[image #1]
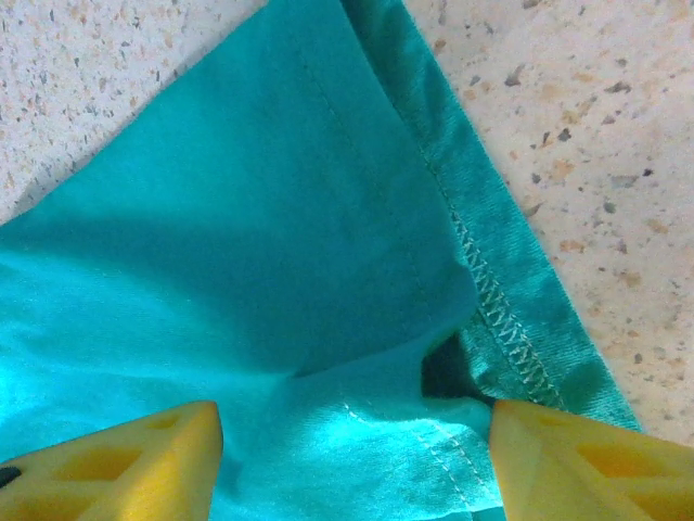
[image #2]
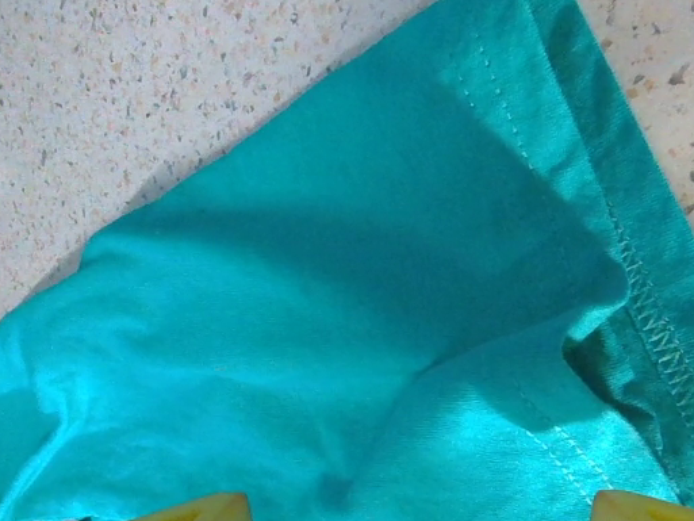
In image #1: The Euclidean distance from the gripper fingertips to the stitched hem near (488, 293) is 4.0 centimetres.
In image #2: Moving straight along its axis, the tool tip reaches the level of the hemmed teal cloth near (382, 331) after 4.4 centimetres.
